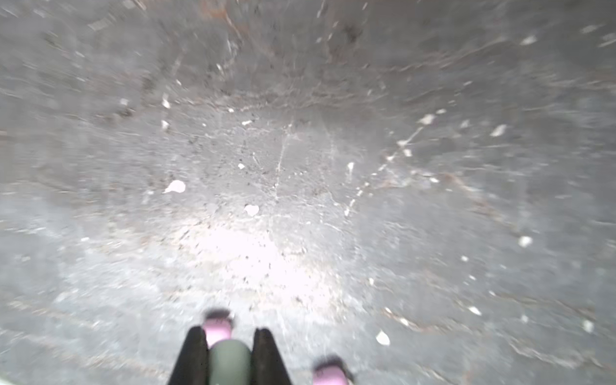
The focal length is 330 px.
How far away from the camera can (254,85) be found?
19.3 centimetres

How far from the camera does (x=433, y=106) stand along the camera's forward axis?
0.671 feet

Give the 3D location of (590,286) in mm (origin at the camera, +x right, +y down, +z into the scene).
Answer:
(153, 47, 236)

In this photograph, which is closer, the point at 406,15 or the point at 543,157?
the point at 406,15

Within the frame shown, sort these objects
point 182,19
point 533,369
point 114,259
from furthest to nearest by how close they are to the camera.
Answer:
1. point 533,369
2. point 114,259
3. point 182,19

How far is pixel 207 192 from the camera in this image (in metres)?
0.207

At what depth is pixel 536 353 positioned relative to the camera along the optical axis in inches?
9.65

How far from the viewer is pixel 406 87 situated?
20.1 centimetres

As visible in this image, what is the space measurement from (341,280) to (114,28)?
0.209 metres

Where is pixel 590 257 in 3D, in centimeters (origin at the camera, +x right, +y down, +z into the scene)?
(15.2, 3.1, 23.2)

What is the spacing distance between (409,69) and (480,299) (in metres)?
0.136

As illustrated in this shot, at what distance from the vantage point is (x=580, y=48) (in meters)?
0.203

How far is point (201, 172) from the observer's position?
0.668 feet

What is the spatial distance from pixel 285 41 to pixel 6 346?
0.989 feet

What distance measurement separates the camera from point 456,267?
0.751ft

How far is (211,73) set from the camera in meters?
0.189

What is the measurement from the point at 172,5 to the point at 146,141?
0.081 metres

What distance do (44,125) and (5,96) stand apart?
0.034 m

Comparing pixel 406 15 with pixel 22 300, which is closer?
pixel 406 15

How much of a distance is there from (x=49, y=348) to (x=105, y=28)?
228 mm

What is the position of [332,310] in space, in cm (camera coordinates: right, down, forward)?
(1.2, 7.1, 23.2)

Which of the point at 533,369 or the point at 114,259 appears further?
the point at 533,369

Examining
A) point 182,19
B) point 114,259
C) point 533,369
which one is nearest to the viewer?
point 182,19
